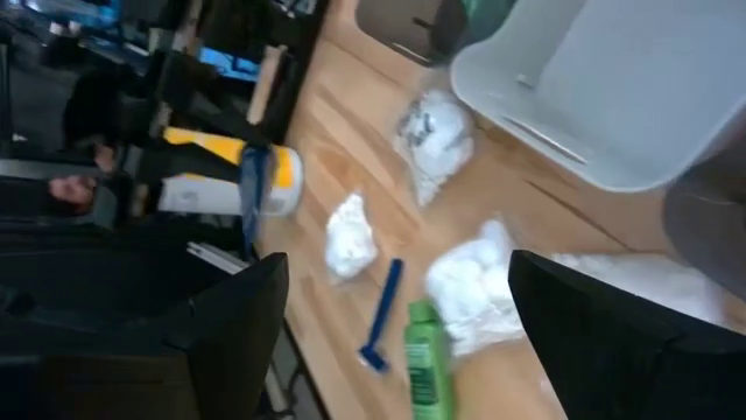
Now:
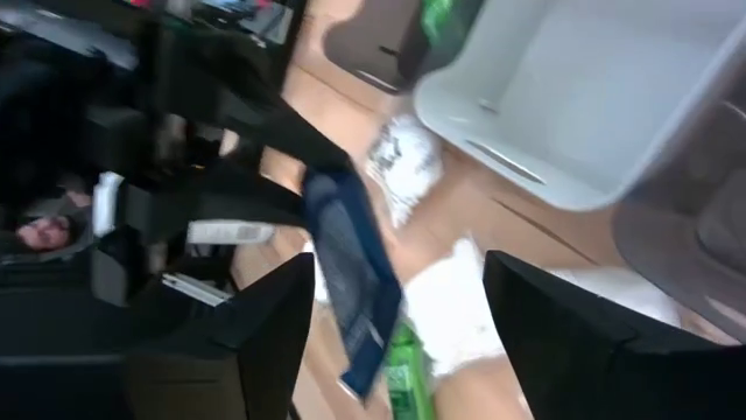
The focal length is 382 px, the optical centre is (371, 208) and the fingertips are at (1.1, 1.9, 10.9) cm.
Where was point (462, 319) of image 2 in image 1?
[487, 302]
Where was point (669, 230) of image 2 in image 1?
[721, 220]
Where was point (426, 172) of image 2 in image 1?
[456, 149]
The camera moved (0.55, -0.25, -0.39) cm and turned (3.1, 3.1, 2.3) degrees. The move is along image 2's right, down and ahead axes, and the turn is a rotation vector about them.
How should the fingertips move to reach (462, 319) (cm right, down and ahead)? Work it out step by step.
Same point in image 1: (487, 302)
Lens distortion: small
Corrected for the turn = (487, 302) rotated by (-3.1, -3.1, -2.3) degrees = (470, 318)
Parallax in x = 470 − 462 = 8 px, too small to triangulate
Depth ≈ 27.7 cm
Right of the camera = (x − centre x) × depth ÷ focal length = (462 − 371) × 27.7 ÷ 382 = 6.6 cm
Down from the camera = (y − centre y) × depth ÷ focal length = (319 − 208) × 27.7 ÷ 382 = 8.0 cm
From the fingertips = (right, down, depth) − fingertips = (6.6, 8.0, 27.7) − (1.1, 1.9, 10.9) = (5.5, 6.1, 16.8) cm
Between the fingers? no
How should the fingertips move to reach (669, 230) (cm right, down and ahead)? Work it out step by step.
Same point in image 1: (721, 220)
Lens distortion: small
Corrected for the turn = (721, 220) rotated by (-3.1, -3.1, -2.3) degrees = (686, 227)
Parallax in x = 686 − 669 = 17 px
Pixels from centre = 686 − 371 = 315 px
Depth = (focal length × move right − pixels from centre × move ahead) ÷ parallax = (382 × 0.55 − 315 × (-0.39)) ÷ 17 = (210.1 − (-122.85)) ÷ 17 = 332.95 ÷ 17 = 19.6 cm
Right of the camera ≈ 15.5 cm
Down from the camera ≈ 1.2 cm
From the fingertips = (right, down, depth) − fingertips = (15.5, 1.2, 19.6) − (1.1, 1.9, 10.9) = (14.4, -0.7, 8.7) cm
Between the fingers? no
